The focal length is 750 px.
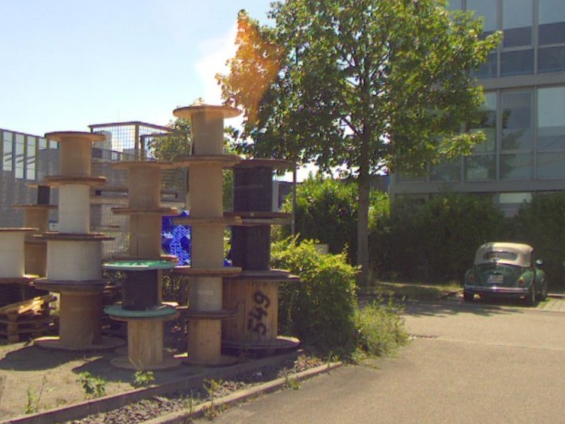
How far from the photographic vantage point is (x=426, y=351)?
34.7 ft

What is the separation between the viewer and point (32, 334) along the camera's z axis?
31.9 feet

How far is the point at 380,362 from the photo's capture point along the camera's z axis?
9.49m

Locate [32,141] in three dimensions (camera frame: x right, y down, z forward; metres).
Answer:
(-19.30, -5.36, 56.29)

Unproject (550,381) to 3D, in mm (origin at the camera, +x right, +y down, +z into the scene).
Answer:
(2813, 1765, 8733)

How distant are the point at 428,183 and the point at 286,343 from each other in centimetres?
2153

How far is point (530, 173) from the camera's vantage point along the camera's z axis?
28972mm

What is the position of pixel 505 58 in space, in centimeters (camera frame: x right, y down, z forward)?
(794, -536, 2985)

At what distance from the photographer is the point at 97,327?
9.22 meters

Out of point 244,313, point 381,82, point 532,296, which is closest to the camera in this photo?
point 244,313

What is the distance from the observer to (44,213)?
37.2 feet

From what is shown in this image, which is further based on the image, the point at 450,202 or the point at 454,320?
the point at 450,202

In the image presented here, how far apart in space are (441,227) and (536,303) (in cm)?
699

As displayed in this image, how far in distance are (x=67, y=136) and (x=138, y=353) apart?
284 cm

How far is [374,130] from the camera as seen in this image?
22518 mm

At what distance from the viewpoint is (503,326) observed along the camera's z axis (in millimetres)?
13963

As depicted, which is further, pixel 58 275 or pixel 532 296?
pixel 532 296

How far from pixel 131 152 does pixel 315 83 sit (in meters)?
10.6

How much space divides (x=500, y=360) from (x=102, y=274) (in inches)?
200

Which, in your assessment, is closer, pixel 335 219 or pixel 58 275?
pixel 58 275

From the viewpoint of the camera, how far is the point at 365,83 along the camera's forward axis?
2162cm

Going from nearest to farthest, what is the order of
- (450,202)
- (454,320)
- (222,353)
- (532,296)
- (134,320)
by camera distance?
(134,320) → (222,353) → (454,320) → (532,296) → (450,202)

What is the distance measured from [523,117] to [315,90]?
53.7 ft
